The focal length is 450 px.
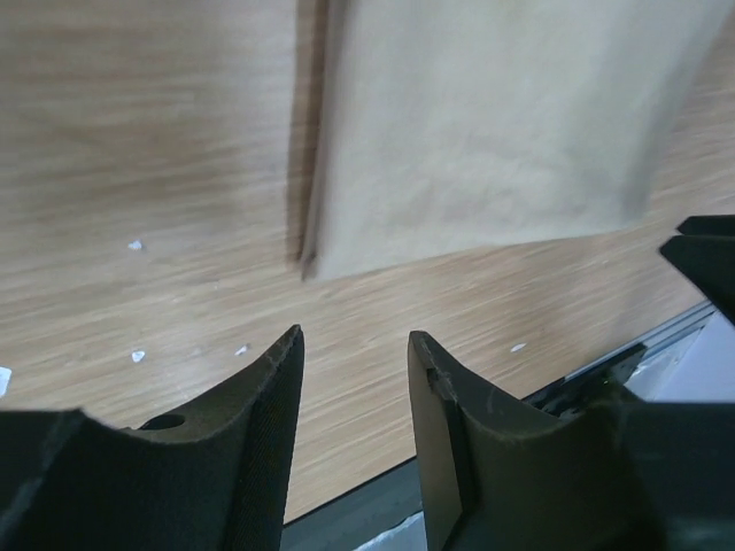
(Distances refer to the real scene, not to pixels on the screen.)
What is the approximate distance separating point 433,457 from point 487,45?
0.583ft

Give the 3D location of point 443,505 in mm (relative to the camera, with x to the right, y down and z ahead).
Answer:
(14, 42, 83)

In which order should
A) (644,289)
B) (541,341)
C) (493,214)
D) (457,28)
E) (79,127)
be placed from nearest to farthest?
1. (79,127)
2. (457,28)
3. (493,214)
4. (541,341)
5. (644,289)

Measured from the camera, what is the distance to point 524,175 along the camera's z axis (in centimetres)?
26.0

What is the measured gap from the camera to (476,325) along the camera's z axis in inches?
12.87

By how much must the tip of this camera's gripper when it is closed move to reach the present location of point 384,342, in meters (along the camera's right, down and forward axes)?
(0.013, 0.022, 0.130)

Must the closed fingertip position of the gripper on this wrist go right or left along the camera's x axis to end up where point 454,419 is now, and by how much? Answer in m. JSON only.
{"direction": "right", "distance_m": 0.018}

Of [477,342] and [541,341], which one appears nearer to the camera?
[477,342]

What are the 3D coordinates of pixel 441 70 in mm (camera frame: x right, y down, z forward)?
(31, -89, 191)

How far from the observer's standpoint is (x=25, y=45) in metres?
0.119

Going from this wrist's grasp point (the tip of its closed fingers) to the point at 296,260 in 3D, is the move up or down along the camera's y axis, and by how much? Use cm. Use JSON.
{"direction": "up", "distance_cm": 2.6}

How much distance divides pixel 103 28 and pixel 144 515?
134mm

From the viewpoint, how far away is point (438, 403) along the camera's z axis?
8.5 centimetres

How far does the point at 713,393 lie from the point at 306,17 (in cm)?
85.6

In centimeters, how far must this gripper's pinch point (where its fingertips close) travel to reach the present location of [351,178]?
7.9

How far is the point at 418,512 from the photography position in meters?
0.470

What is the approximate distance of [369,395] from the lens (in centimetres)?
30.4

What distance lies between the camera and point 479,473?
0.059 metres

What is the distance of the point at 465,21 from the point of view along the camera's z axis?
0.603ft

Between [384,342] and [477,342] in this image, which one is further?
[477,342]

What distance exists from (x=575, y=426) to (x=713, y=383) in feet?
2.880

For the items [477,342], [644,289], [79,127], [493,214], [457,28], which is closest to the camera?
[79,127]

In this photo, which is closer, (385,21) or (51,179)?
(51,179)

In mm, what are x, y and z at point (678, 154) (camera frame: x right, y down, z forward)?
(240, -96, 346)

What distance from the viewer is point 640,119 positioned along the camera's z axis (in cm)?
29.2

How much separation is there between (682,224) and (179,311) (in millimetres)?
310

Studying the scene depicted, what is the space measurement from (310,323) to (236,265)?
0.191 ft
